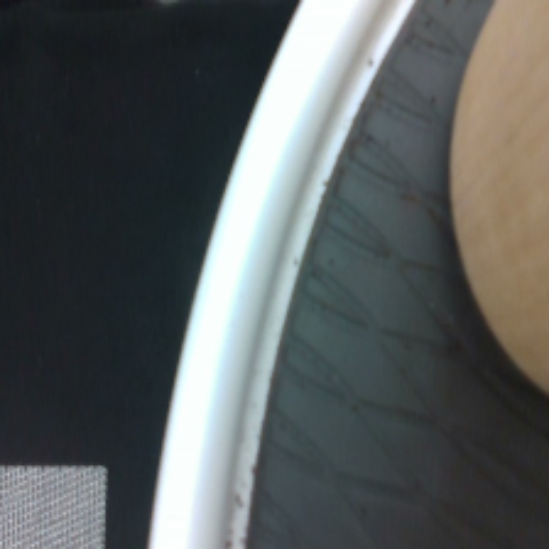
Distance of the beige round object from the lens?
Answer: I'd estimate 86 millimetres.
